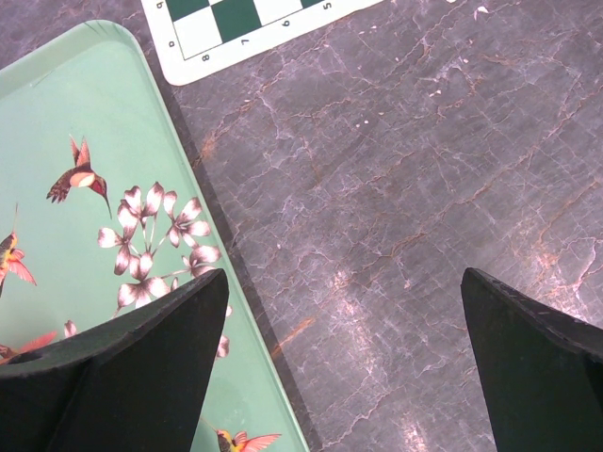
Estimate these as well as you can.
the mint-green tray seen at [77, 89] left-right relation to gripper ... left
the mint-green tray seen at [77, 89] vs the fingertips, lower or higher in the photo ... higher
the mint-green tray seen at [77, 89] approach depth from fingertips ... 9.6 in
